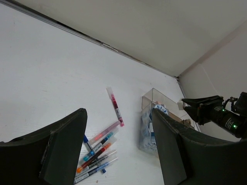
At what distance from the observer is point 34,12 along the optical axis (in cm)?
50.2

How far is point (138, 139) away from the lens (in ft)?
1.567

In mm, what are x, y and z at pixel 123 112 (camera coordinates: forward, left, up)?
(500, 2, -60)

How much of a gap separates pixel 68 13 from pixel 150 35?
351 millimetres

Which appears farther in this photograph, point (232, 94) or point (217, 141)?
point (232, 94)

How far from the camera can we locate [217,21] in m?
0.681

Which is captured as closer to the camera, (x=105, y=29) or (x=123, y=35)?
(x=105, y=29)

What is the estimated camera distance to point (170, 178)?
0.089 metres

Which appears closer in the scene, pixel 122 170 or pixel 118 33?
pixel 122 170

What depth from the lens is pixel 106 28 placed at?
0.614 meters

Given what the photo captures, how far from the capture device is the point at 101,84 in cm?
50.8

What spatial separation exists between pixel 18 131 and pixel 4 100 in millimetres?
73

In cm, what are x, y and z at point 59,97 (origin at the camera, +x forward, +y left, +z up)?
(38.9, 16.8, -0.8)

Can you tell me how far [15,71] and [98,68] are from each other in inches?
9.98

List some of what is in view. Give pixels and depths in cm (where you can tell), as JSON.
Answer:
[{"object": "red pen", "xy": [115, 106], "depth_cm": 48.7}, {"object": "clear compartment box", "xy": [152, 100]}]

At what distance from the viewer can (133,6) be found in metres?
0.557

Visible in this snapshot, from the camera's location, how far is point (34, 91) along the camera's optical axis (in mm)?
358

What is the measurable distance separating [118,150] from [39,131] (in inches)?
13.81
